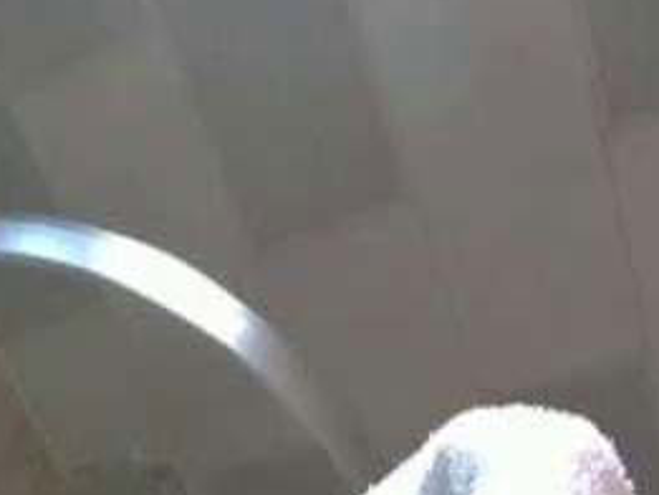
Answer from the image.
the surface at [478, 243] camera range - 1.35 m
camera-to-surface at [326, 334] distance - 1.51 m
d_depth(the surface at [140, 193], the surface at [309, 34]) - 0.21 m
